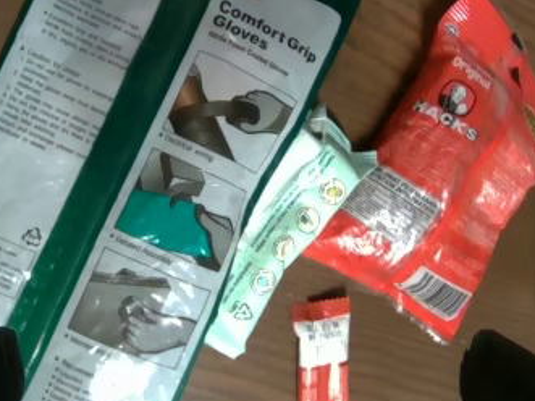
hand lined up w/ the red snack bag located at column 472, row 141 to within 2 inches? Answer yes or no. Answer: No.
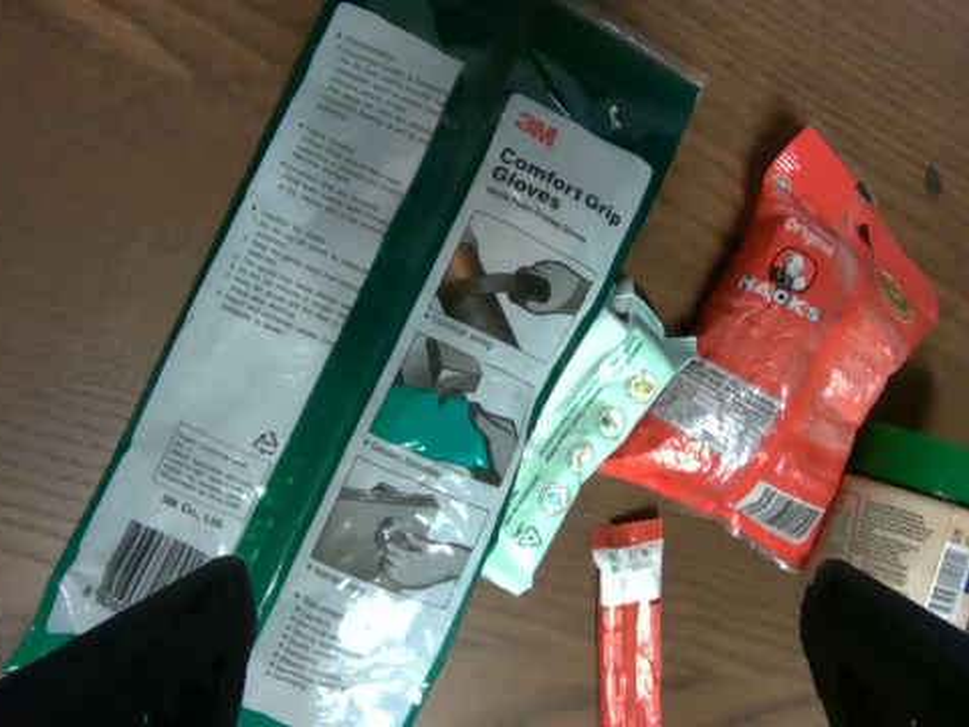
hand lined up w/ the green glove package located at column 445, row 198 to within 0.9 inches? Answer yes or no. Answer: No.
